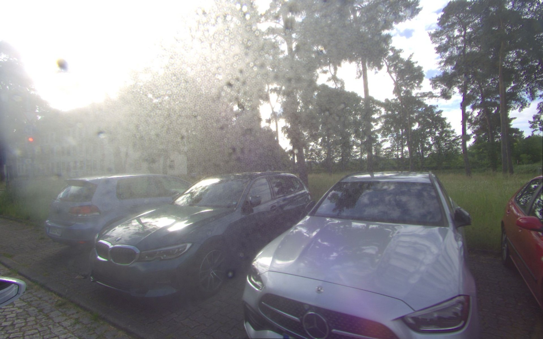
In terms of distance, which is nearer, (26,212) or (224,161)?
(26,212)

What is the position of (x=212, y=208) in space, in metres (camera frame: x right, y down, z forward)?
(-0.93, 0.51, 4.38)

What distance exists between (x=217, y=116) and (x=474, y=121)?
49994mm

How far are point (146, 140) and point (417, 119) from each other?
1774 inches

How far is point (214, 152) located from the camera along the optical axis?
87.8 ft

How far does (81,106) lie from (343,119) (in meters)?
21.7

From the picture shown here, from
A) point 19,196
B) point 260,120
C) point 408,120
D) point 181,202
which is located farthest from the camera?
point 408,120

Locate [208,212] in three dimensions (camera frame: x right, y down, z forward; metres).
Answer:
(-0.89, 0.51, 3.85)

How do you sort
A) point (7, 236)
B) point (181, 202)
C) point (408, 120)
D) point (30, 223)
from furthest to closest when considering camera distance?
point (408, 120) → point (30, 223) → point (7, 236) → point (181, 202)

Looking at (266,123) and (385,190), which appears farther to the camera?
(266,123)

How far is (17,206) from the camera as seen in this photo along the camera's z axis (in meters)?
9.46

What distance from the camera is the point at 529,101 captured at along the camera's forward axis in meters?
36.2

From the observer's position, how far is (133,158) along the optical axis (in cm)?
5565

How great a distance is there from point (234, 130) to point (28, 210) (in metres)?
16.3

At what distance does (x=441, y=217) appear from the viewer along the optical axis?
9.16 ft

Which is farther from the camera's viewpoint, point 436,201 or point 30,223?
point 30,223

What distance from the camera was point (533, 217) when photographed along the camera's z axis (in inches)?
125

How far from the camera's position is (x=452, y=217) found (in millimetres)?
2853

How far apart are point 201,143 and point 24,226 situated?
1783cm

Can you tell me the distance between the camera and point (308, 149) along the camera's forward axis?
39.1 feet

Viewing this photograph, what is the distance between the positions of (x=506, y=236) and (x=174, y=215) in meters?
5.39

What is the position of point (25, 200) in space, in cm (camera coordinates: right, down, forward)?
(-894, 90, 1006)

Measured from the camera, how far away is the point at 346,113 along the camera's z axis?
12043 millimetres
